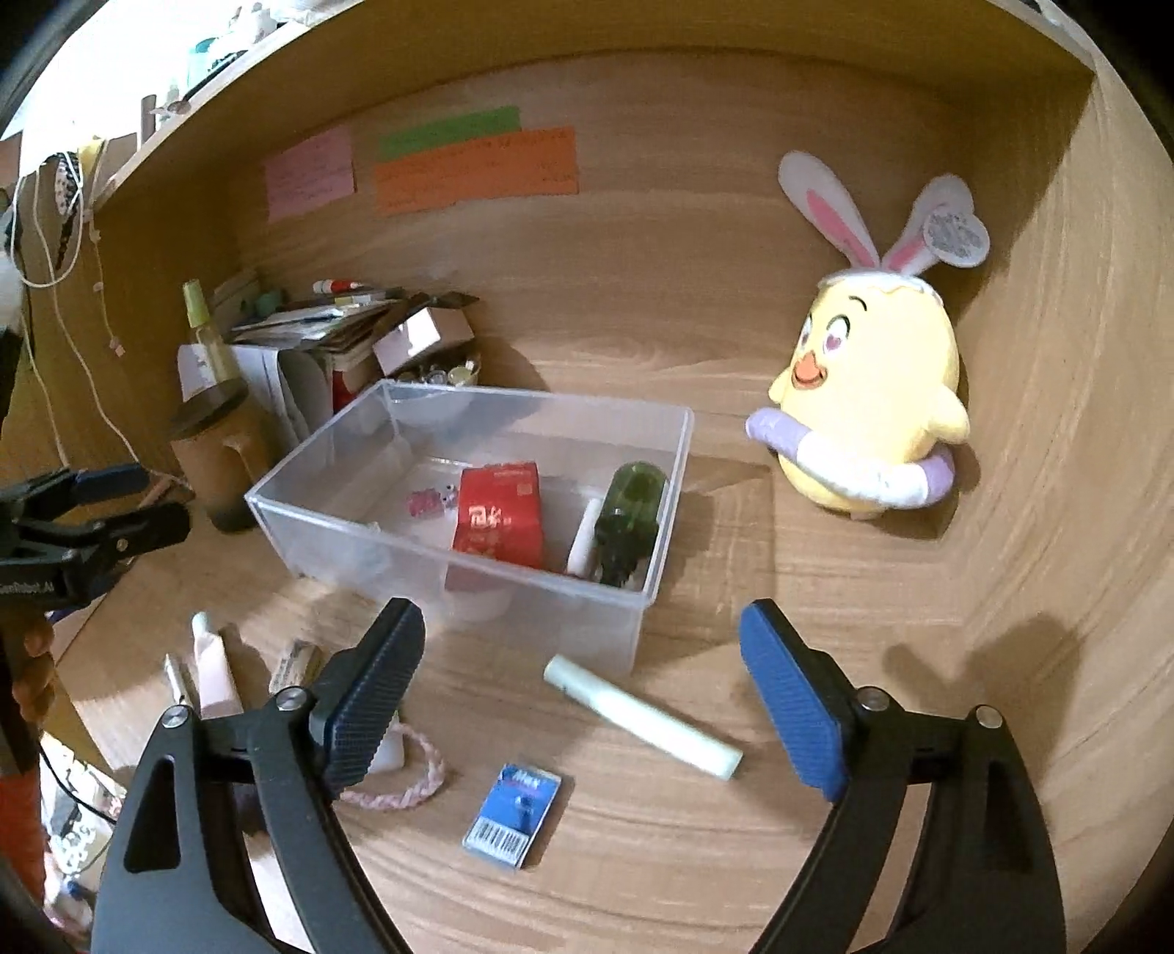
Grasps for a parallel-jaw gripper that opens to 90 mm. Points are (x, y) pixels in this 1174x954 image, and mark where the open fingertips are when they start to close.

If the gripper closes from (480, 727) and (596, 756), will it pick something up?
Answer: No

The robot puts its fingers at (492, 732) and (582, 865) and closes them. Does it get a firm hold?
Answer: Yes

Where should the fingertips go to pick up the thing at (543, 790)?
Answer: [[467, 794], [565, 835]]

